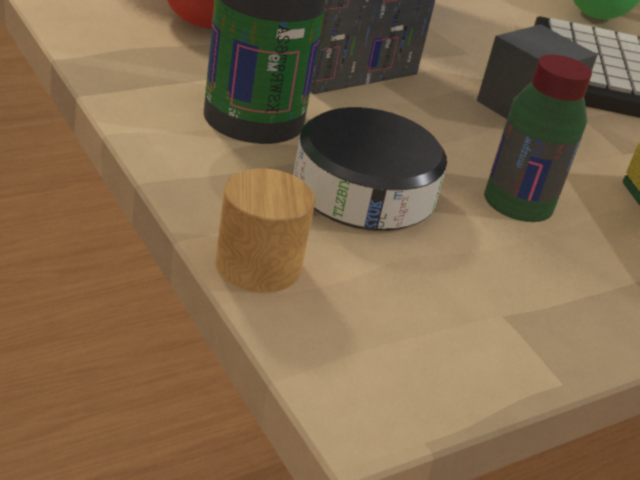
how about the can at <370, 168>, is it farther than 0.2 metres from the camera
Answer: yes
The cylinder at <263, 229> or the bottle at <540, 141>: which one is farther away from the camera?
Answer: bottle
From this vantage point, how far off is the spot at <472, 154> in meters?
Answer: 0.614
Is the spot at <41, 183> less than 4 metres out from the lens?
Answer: yes
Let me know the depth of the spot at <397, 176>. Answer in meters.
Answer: 0.509
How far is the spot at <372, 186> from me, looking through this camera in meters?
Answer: 0.504
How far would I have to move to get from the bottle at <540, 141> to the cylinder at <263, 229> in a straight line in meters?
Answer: 0.178
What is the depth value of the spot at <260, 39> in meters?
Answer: 0.540
